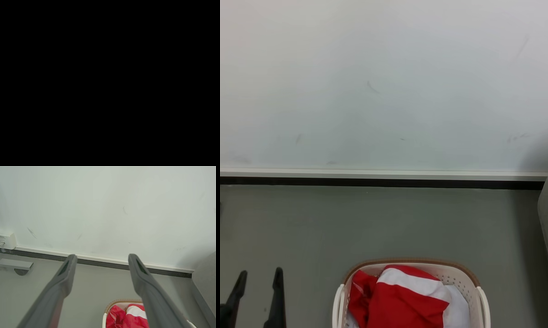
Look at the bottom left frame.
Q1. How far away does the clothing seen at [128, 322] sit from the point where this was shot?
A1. Around 402 millimeters.

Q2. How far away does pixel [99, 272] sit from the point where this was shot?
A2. Around 754 millimeters.

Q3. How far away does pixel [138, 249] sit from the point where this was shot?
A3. Around 731 millimeters.

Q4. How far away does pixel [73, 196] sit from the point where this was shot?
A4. Around 563 millimeters.

